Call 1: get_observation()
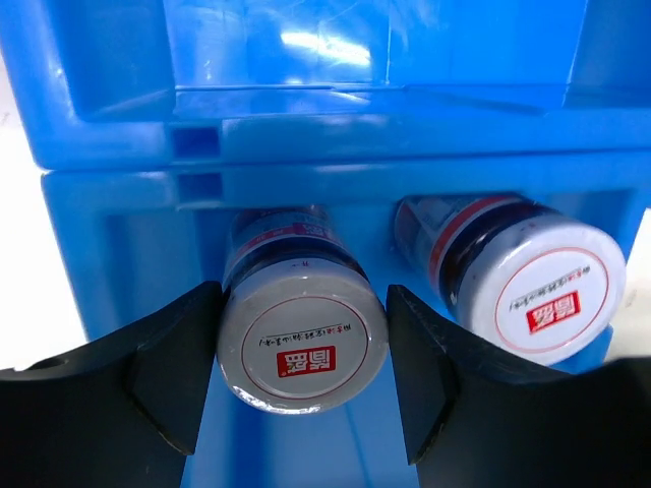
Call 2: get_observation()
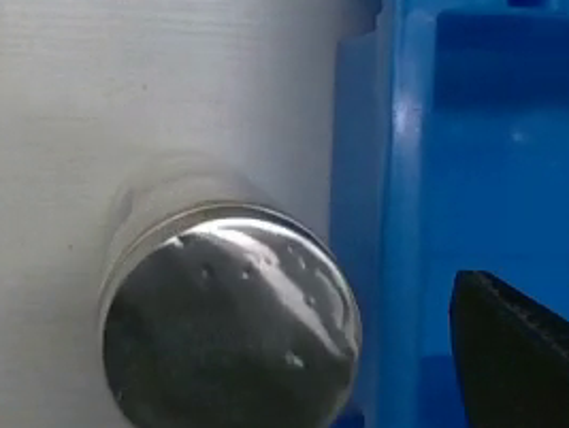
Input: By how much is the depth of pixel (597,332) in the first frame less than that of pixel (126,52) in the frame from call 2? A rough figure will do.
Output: 16 centimeters
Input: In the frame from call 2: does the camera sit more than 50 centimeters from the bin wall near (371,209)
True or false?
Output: false
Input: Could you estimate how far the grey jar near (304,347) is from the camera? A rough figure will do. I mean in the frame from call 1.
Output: about 12 centimeters
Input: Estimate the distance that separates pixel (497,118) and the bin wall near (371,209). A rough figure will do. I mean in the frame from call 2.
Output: about 12 centimeters
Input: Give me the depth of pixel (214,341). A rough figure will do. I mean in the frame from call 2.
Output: about 18 centimeters
